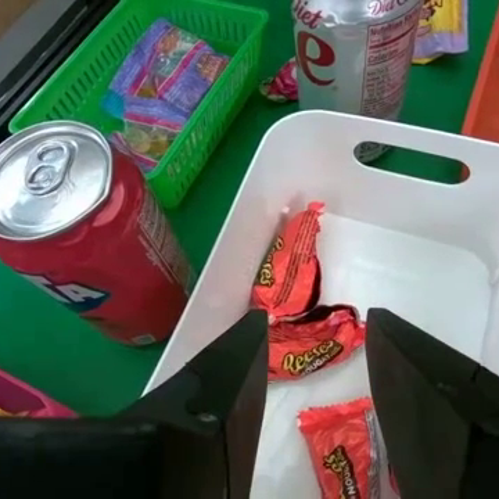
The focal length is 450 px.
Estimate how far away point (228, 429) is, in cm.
6.0
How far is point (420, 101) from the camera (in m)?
0.32
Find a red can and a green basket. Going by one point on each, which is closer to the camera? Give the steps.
Red can: pixel (67, 209), depth ≈ 15.9 cm
Green basket: pixel (226, 25), depth ≈ 31.8 cm
Depths: 15.9 < 31.8
Closer: red can
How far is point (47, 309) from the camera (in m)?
0.28
